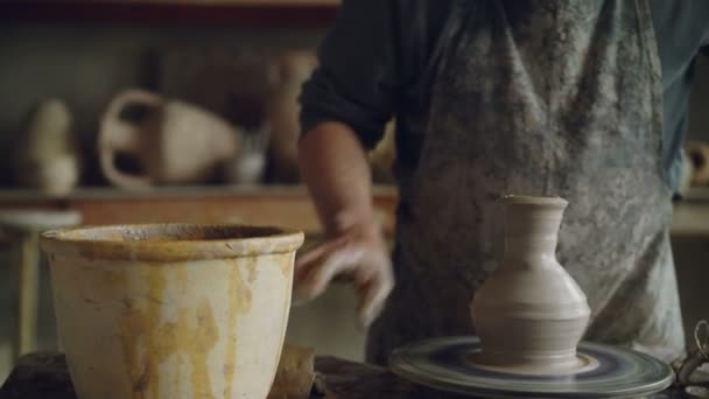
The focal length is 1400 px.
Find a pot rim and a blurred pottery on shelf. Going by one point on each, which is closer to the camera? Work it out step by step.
Pot rim: at (170, 242), depth ≈ 126.0 cm
Blurred pottery on shelf: at (163, 141), depth ≈ 336.2 cm
Comparison: 126.0 < 336.2
Answer: pot rim
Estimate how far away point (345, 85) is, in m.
1.873
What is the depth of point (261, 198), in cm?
327.5
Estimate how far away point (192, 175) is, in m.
3.418
